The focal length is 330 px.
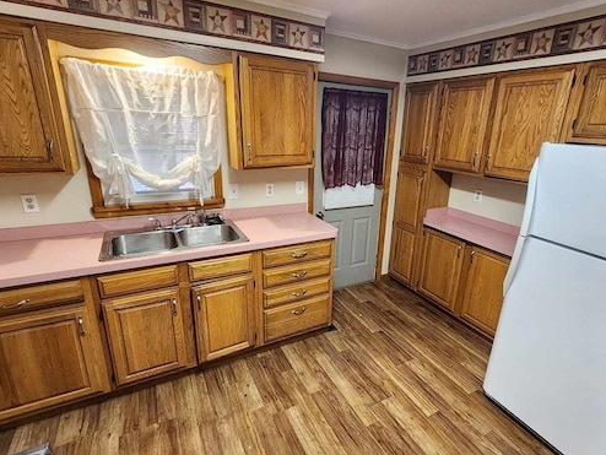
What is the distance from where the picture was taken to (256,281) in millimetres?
2296

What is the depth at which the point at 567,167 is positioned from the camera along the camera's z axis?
1462mm

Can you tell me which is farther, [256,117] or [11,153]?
[256,117]

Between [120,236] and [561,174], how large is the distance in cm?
258

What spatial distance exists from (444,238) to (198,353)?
7.12 ft

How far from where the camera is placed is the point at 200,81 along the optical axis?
7.40ft

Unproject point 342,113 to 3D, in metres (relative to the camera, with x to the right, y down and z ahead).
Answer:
(0.37, -1.02, 2.92)

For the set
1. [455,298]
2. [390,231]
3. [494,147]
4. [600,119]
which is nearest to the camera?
[600,119]

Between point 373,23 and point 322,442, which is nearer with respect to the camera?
point 322,442

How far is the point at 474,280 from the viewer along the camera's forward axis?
2565 millimetres

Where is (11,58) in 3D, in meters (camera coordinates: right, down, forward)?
(-1.39, -0.82, 1.75)

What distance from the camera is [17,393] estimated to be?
6.15 ft

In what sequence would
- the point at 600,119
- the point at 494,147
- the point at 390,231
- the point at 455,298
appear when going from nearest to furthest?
the point at 600,119 < the point at 494,147 < the point at 455,298 < the point at 390,231

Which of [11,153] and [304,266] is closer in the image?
[11,153]

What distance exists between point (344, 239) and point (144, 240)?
178 centimetres

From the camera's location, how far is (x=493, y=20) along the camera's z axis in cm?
216

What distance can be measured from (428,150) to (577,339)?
1916 mm

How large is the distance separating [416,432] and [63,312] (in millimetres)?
2037

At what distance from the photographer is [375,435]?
1813mm

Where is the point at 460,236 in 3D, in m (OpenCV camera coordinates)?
(1.34, 0.07, 2.64)

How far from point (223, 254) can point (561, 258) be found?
6.18 ft

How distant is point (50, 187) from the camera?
85.2 inches

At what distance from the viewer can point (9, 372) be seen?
1.84m
